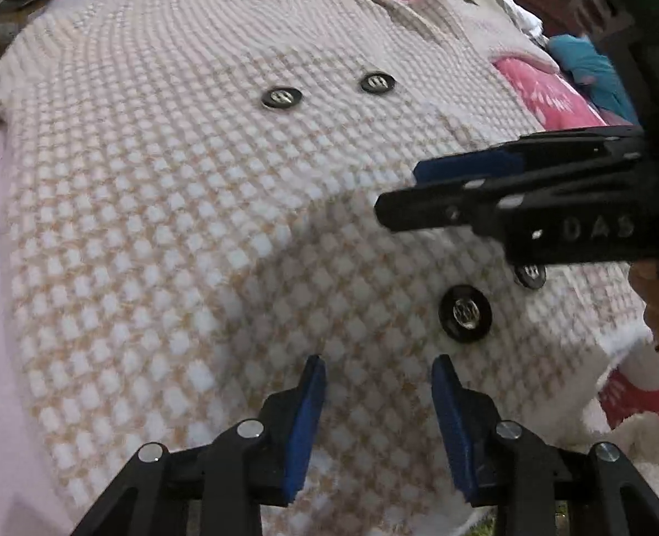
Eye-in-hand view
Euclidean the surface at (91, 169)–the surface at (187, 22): 15.4 cm
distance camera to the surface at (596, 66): 53.9 cm
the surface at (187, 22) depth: 19.0 cm
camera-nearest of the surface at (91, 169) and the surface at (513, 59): the surface at (91, 169)
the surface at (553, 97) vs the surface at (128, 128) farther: the surface at (553, 97)
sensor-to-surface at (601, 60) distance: 51.7 cm
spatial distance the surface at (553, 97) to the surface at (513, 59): 9.7 cm
